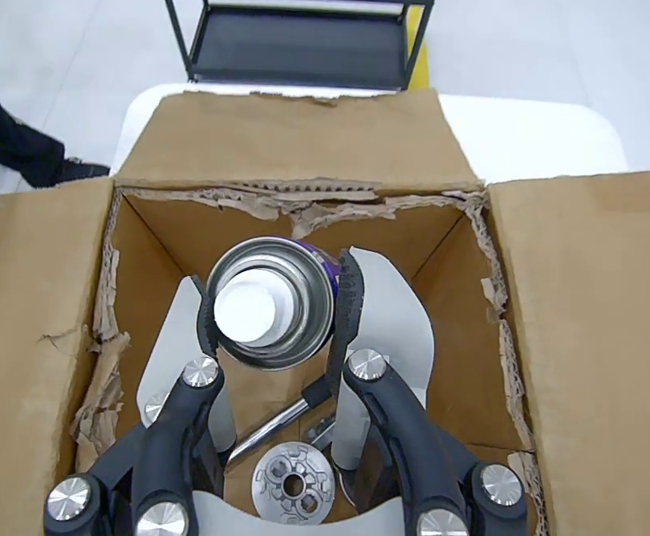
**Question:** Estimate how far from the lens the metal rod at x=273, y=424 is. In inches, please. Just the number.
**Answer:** 12

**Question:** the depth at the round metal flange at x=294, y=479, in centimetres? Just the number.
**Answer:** 27

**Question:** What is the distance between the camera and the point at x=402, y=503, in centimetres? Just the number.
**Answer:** 6

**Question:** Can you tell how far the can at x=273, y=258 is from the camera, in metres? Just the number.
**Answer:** 0.11

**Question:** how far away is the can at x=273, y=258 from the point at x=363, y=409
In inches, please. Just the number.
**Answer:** 2

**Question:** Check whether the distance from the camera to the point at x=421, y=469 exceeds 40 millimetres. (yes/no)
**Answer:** yes

